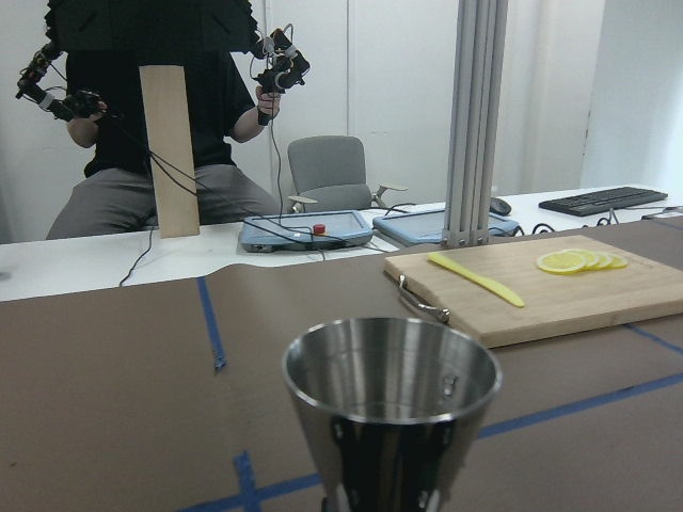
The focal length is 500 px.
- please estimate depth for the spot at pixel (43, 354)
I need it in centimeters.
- Roughly 46.8 cm
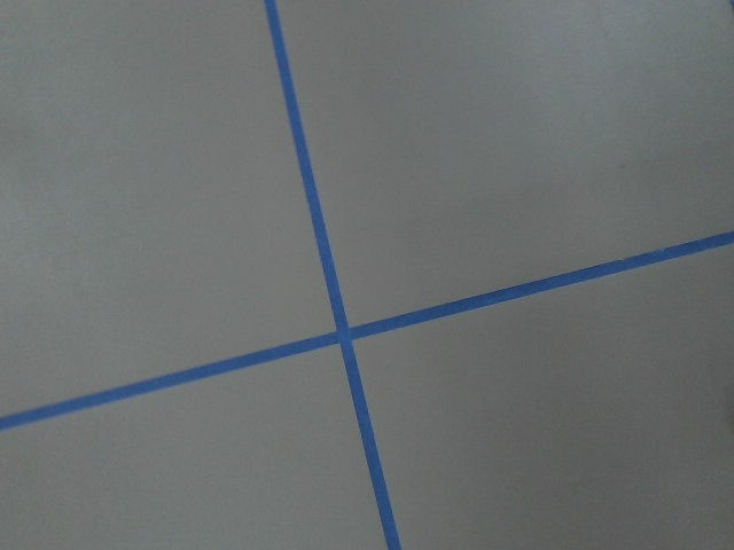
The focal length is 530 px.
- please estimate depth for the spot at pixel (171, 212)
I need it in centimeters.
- Roughly 44.8 cm
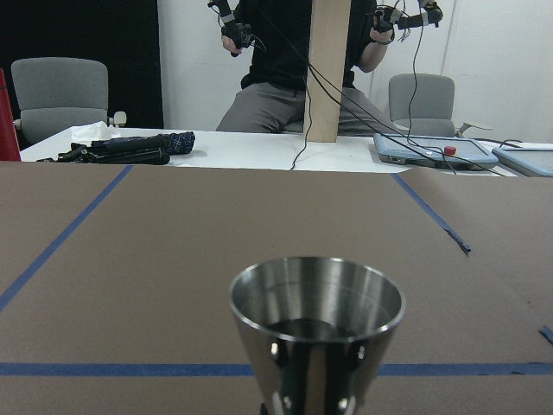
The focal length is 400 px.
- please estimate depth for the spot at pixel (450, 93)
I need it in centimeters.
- Roughly 233.9 cm
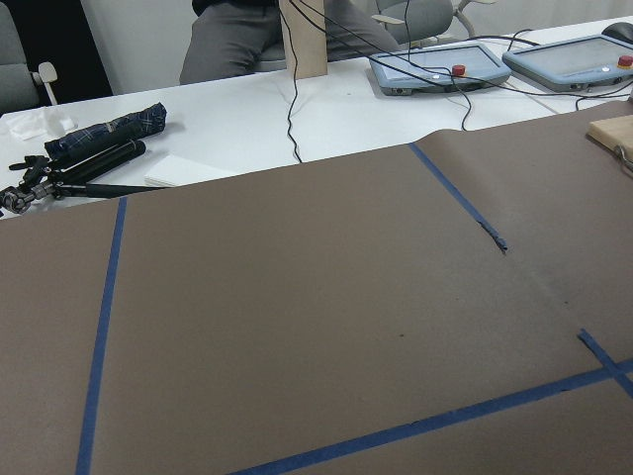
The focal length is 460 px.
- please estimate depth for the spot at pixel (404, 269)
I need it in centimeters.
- Roughly 46.1 cm
